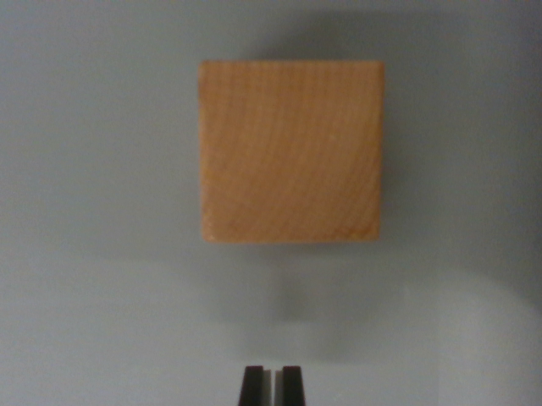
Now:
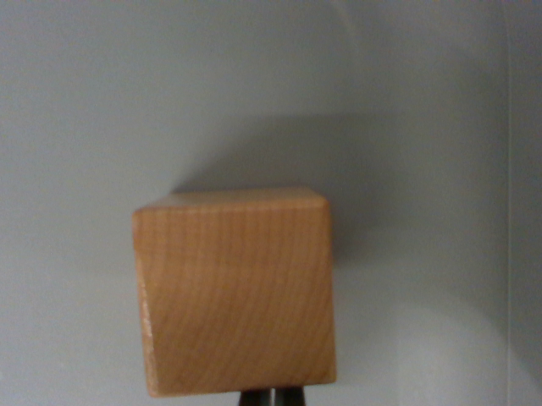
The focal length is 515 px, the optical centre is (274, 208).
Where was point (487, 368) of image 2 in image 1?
[520, 186]
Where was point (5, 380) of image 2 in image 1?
[49, 191]
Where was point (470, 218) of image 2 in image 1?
[505, 32]
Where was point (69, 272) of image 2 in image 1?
[113, 83]
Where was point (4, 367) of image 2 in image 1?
[48, 178]
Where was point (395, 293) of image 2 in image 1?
[431, 109]
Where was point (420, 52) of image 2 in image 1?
out of view
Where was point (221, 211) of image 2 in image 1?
moved
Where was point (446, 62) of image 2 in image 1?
out of view
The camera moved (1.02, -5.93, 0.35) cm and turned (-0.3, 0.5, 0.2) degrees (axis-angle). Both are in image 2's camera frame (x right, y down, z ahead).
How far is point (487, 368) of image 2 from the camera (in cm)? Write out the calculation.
Same point in image 1: (520, 186)
Lens distortion: small
With the camera's turn undone = (520, 186) rotated by (0.3, -0.5, -0.2) degrees = (514, 183)
Disparity in y = 183 - 368 = -185 px
Pixels from centre = 183 - 208 = -25 px
Depth = (focal length * move down - pixels from centre * move ahead) / disparity = (515 * (-5.93) - (-25) * 0.35) / (-185) = (-3053.95 - (-8.75)) / (-185) = -3045.2 / (-185) = 16.5 cm
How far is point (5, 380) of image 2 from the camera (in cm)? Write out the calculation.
Same point in image 1: (49, 191)
Lens distortion: small
With the camera's turn undone = (49, 191) rotated by (0.3, -0.5, -0.2) degrees = (44, 189)
Disparity in y = 189 - 380 = -191 px
Pixels from centre = 189 - 208 = -19 px
Depth = (focal length * move down - pixels from centre * move ahead) / disparity = (515 * (-5.93) - (-19) * 0.35) / (-191) = (-3053.95 - (-6.65)) / (-191) = -3047.3 / (-191) = 16.0 cm
